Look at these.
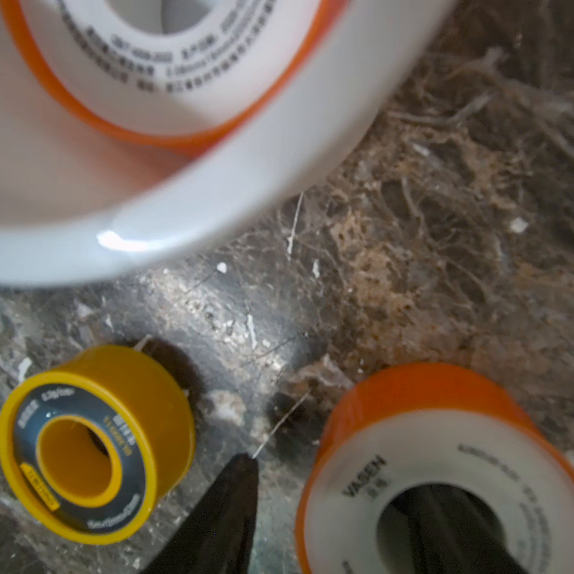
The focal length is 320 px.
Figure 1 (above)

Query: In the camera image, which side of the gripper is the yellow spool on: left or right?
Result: left
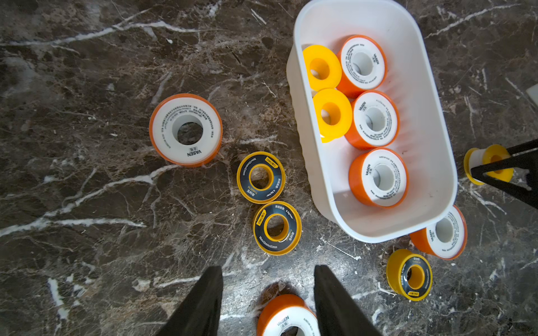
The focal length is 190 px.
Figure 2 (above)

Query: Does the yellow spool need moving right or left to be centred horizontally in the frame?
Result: left
